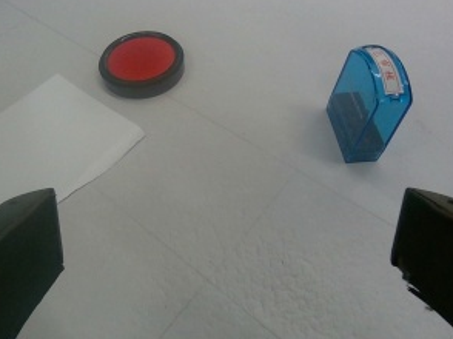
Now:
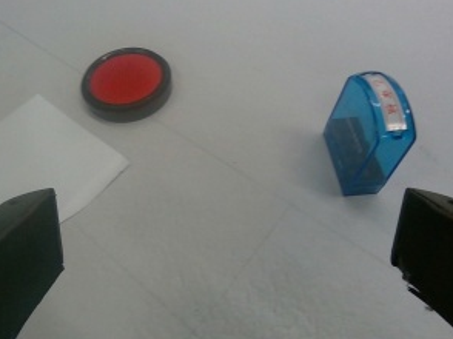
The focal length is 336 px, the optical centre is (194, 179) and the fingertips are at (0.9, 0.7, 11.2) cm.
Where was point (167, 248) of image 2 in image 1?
[182, 208]
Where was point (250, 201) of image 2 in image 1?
[259, 167]
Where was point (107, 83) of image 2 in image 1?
[123, 63]
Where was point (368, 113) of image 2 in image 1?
[368, 83]
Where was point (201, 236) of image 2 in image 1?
[213, 197]
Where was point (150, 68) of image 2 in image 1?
[164, 50]
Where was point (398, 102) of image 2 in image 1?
[396, 70]
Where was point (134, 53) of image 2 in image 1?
[149, 36]
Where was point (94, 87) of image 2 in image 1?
[111, 65]
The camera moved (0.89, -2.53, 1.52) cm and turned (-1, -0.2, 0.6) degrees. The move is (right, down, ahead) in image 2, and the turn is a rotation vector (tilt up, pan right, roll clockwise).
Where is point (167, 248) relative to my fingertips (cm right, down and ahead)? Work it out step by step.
Match in image 1: (182, 208)
Lens distortion: small
Corrected for the turn = (182, 208) rotated by (1, 0.2, -0.6) degrees = (183, 202)
Disparity in y = 202 - 248 = -46 px
Pixels from centre = 202 - 179 = 23 px
Depth = (focal length * move down - pixels from centre * move ahead) / disparity = (336 * (-2.53) - 23 * 1.52) / (-46) = (-850.08 - 34.96) / (-46) = -885.04 / (-46) = 19.2 cm
Right of the camera = (x - centre x) * depth / focal length = (167 - 194) * 19.2 / 336 = -1.5 cm
Down from the camera = (y - centre y) * depth / focal length = (248 - 179) * 19.2 / 336 = 3.9 cm
From the fingertips = (right, down, depth) - fingertips = (-1.5, 3.9, 19.2) - (0.9, 0.7, 11.2) = (-2.4, 3.2, 8.0) cm
Between the fingers? no
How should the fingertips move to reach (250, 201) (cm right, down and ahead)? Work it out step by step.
Match in image 1: (259, 167)
Lens distortion: small
Corrected for the turn = (259, 167) rotated by (1, 0.2, -0.6) degrees = (260, 160)
Disparity in y = 160 - 201 = -41 px
Pixels from centre = 160 - 179 = -19 px
Depth = (focal length * move down - pixels from centre * move ahead) / disparity = (336 * (-2.53) - (-19) * 1.52) / (-41) = (-850.08 - (-28.88)) / (-41) = -821.2 / (-41) = 20.0 cm
Right of the camera = (x - centre x) * depth / focal length = (250 - 194) * 20.0 / 336 = 3.3 cm
Down from the camera = (y - centre y) * depth / focal length = (201 - 179) * 20.0 / 336 = 1.3 cm
From the fingertips = (right, down, depth) - fingertips = (3.3, 1.3, 20.0) - (0.9, 0.7, 11.2) = (2.4, 0.6, 8.8) cm
Between the fingers? no
